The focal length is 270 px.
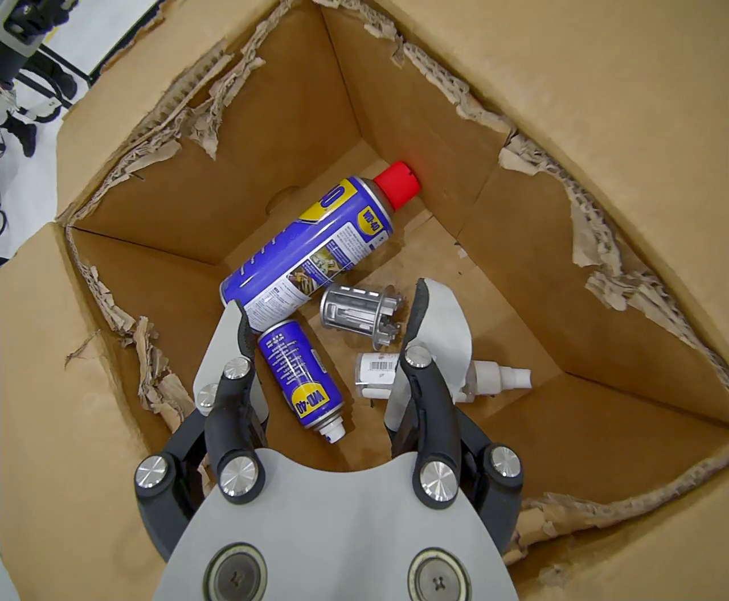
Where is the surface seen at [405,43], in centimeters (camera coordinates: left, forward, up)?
(-3.0, 12.2, 12.1)

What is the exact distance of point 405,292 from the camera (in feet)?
0.870

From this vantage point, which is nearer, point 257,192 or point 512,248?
point 512,248

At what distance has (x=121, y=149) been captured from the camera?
17.2 cm

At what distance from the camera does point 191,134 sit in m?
0.183

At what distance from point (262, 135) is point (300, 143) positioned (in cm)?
4.0

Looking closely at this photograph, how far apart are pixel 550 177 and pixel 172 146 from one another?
0.218 meters

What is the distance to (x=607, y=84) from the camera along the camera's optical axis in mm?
86

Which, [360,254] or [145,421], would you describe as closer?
[145,421]

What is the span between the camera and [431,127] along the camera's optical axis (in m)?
0.149

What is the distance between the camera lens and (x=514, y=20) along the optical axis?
95 mm

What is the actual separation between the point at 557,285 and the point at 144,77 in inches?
11.49

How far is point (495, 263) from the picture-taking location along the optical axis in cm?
20.5

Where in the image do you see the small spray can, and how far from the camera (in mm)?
(302, 374), 244 mm

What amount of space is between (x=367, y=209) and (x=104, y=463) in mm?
229

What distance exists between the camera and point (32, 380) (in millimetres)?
165

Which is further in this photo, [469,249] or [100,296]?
[469,249]

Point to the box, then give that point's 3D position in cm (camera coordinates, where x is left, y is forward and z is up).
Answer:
(400, 115), at (-3.7, 17.3, 11.9)

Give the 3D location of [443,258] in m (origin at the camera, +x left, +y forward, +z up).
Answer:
(-0.094, 0.256, 0.036)
